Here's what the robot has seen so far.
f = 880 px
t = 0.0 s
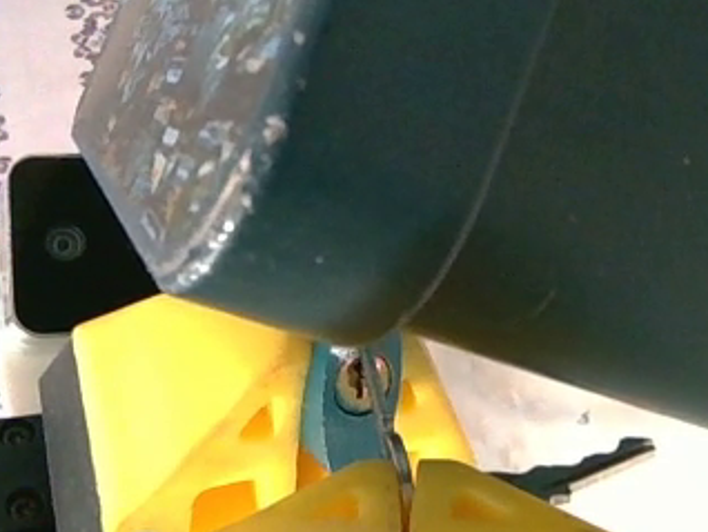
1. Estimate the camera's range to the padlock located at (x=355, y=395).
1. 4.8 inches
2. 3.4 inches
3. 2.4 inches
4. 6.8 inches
1.
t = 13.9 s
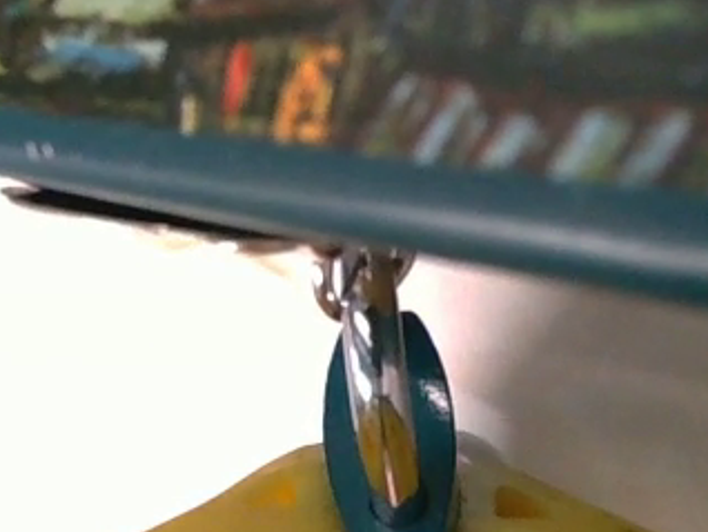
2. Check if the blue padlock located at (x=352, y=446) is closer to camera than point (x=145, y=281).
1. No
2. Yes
2.
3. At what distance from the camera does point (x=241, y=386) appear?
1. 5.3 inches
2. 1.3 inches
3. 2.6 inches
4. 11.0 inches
1.
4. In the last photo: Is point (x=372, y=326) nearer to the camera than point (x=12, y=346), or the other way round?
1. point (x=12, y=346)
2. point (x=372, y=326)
2.
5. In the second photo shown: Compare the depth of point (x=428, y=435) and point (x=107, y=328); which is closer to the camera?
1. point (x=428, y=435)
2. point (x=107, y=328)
1.
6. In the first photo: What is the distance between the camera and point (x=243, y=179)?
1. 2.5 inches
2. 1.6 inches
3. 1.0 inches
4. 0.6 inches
1.
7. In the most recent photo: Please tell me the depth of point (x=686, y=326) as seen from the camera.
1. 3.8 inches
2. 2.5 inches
1.
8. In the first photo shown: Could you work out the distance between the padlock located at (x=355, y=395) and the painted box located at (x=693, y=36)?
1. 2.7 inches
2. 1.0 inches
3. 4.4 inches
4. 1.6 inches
1.
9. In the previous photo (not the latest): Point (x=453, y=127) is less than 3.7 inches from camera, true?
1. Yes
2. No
1.
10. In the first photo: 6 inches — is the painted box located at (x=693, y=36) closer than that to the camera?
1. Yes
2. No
1.
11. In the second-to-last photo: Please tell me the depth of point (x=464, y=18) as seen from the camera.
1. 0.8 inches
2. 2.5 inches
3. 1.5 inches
2.
